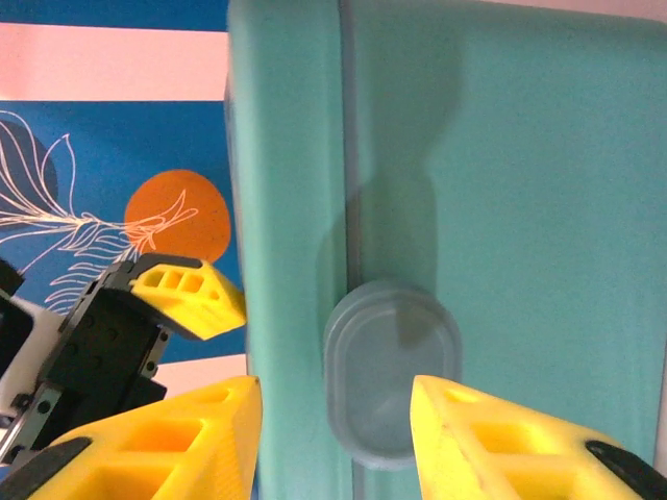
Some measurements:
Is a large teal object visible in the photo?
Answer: Yes, it is.
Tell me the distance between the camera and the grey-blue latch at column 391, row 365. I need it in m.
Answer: 0.102
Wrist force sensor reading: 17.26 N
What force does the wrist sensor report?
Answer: The wrist sensor reports a force of 17.26 N.
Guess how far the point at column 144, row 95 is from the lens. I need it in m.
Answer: 0.622
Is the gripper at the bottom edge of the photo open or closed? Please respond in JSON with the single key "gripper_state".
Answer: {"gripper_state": "open"}
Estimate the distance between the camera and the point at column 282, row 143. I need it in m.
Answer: 0.103
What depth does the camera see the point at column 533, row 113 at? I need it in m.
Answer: 0.118
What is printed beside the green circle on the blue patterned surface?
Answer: The circle is orange; a white leafy plant outline.
